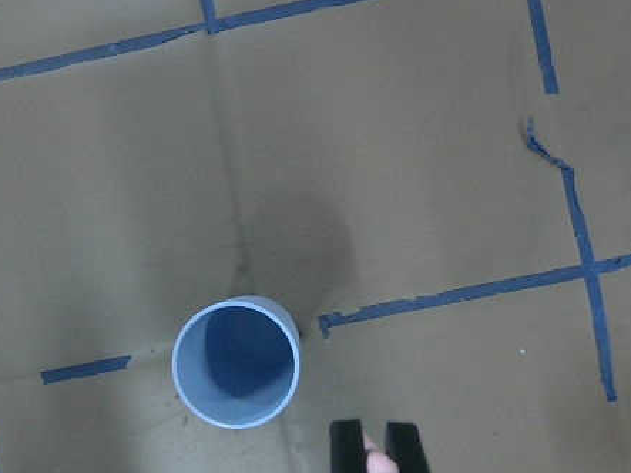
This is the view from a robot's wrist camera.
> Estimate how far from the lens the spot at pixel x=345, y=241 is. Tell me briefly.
Maybe 501 mm.
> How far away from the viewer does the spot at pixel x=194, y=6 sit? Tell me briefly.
I'd say 499 mm.
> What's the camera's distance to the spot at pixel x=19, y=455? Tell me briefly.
I'd estimate 528 mm.
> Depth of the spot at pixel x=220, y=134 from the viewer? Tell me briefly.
503 mm or so.
